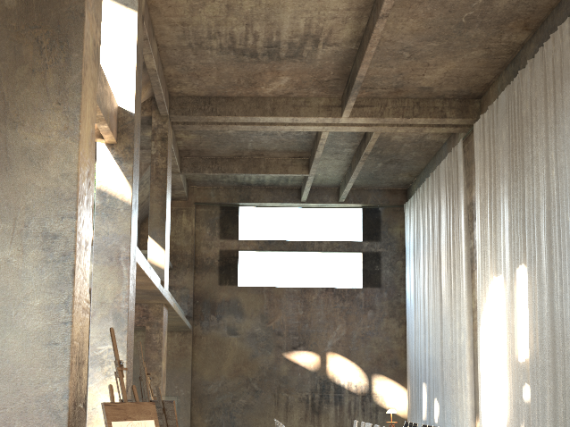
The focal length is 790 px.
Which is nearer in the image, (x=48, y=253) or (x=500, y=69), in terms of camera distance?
(x=48, y=253)

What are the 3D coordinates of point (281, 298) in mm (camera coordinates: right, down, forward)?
(-118, 3210, 29450)

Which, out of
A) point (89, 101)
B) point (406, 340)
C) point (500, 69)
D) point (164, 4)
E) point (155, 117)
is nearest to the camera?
point (89, 101)

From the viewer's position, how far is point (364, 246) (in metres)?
30.1

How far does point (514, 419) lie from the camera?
17084 millimetres

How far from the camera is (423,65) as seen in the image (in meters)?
19.3

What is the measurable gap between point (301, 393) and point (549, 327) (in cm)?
1471

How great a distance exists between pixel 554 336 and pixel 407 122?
805 cm

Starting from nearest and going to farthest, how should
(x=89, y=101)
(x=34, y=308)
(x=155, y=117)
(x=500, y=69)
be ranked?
(x=34, y=308) < (x=89, y=101) < (x=500, y=69) < (x=155, y=117)

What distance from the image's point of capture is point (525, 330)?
54.8 feet

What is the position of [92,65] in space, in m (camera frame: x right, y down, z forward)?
(-1.57, -1.20, 6.44)

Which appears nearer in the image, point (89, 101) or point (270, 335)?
point (89, 101)

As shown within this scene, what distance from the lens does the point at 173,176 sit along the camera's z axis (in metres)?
26.5

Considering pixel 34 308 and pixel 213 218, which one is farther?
pixel 213 218

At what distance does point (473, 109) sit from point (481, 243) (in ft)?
11.9

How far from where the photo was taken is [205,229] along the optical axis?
29.9 metres

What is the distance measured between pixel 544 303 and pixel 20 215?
12.5 m

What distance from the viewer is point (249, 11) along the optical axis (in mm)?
16562

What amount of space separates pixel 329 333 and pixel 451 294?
751 cm

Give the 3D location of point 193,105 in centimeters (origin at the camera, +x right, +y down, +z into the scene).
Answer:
(-242, -281, 2097)

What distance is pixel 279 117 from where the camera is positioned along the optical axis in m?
21.1

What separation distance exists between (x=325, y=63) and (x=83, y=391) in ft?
46.7

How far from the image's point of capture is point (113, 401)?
5.66 meters
